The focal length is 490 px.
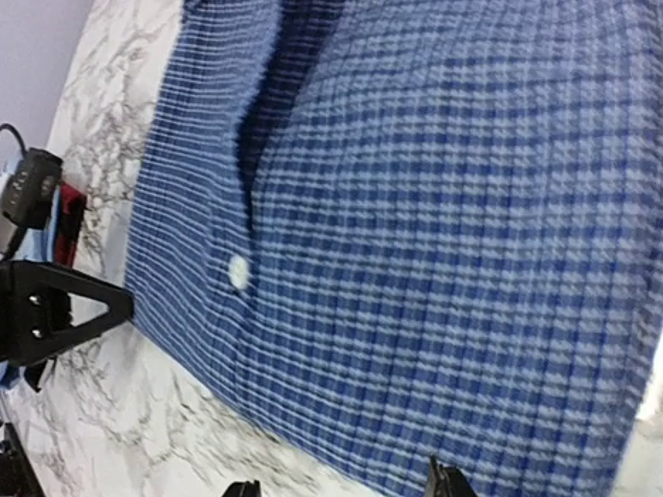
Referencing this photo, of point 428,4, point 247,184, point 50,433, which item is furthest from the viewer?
point 50,433

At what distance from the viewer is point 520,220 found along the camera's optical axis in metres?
0.136

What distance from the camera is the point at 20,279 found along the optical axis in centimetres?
26.1

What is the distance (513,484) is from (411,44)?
150mm

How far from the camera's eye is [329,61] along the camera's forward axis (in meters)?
0.187

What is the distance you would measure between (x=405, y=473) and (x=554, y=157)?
4.23 inches

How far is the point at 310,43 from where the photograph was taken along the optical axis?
19.2 centimetres

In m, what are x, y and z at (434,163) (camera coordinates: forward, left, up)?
(0.152, -0.033, 0.027)

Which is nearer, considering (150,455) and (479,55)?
(479,55)

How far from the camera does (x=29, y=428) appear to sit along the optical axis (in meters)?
0.508

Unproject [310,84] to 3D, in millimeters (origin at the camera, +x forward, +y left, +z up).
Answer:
(188, 8, 66)

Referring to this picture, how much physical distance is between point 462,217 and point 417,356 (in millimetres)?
46

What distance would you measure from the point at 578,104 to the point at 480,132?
0.032m

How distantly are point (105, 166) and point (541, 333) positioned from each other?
1.336 feet

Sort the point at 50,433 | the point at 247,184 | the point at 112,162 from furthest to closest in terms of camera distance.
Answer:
the point at 50,433 > the point at 112,162 > the point at 247,184

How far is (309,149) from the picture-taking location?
0.180m

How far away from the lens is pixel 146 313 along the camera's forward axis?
0.902ft

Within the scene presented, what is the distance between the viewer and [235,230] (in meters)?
0.197

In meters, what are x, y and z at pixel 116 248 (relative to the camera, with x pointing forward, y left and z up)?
(0.362, 0.170, 0.000)

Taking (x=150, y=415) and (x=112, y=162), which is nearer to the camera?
(x=150, y=415)

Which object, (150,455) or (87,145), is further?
(87,145)

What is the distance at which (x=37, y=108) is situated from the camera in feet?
2.116

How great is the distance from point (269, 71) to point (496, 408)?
5.92 inches
